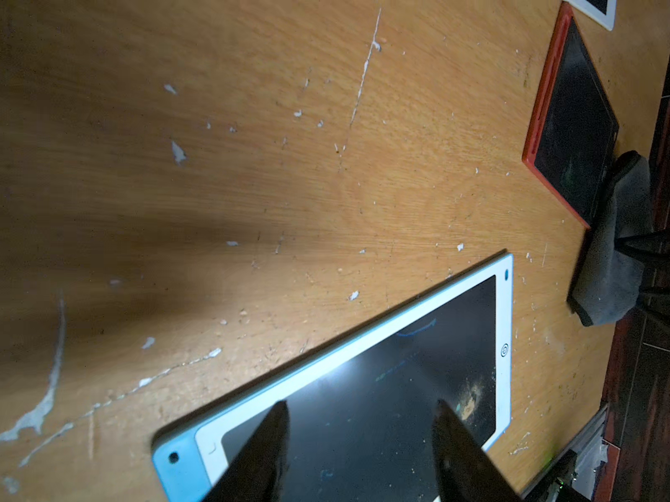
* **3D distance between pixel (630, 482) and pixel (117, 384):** 36.5 inches.
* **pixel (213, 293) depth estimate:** 5.0 inches.
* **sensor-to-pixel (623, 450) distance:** 21.9 inches.
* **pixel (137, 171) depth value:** 4.3 inches.
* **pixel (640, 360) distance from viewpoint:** 20.9 inches.
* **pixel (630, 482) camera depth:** 21.6 inches.
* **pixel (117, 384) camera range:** 4.5 inches.
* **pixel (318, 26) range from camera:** 5.3 inches.
